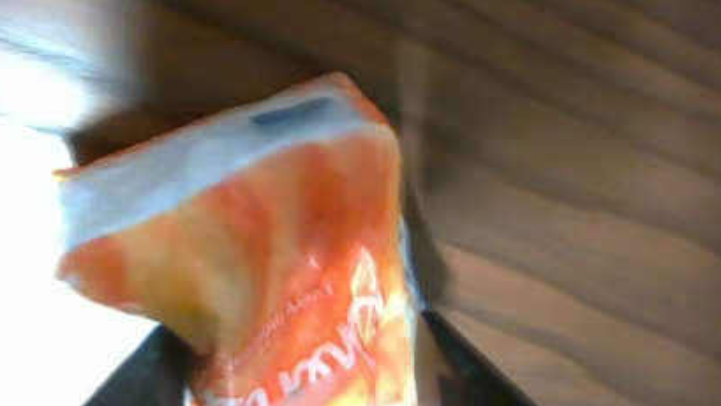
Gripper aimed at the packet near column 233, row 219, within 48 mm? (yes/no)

yes

